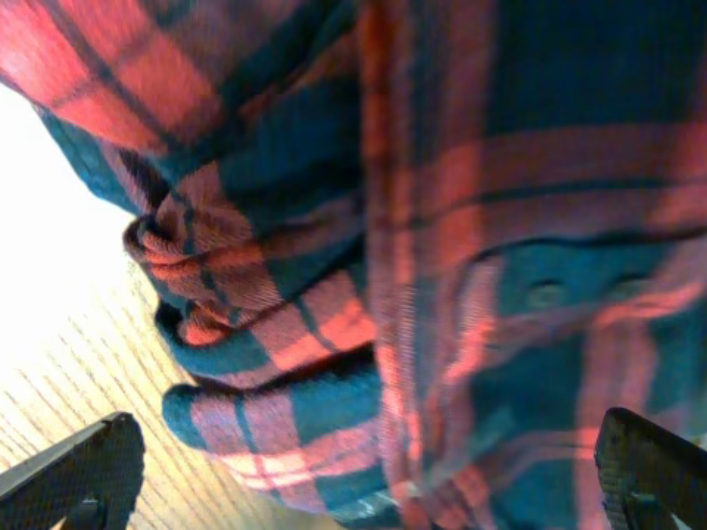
i need the depth for the spot at (86,443)
In cm, please. Leave out the unit.
8.1

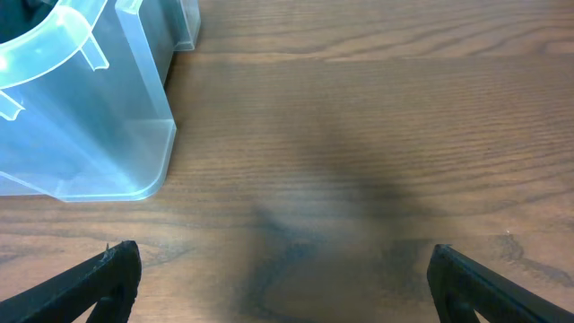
i need the depth for the spot at (528,218)
In cm, please. Leave out the unit.
19.7

